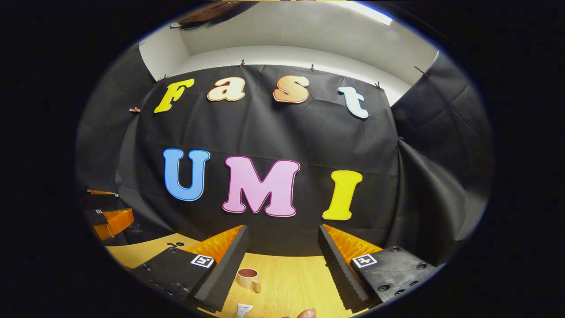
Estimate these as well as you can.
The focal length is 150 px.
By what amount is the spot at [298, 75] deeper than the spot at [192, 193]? The spot at [298, 75] is 15.3 cm farther back.
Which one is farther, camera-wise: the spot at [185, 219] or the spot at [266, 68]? The spot at [266, 68] is farther.
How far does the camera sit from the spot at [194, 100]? The depth is 65.4 cm.
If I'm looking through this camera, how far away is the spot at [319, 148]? About 66.3 cm.
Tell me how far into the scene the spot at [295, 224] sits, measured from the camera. The depth is 64.2 cm.
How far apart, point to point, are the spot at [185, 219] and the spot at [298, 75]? That's roughly 121.5 cm.
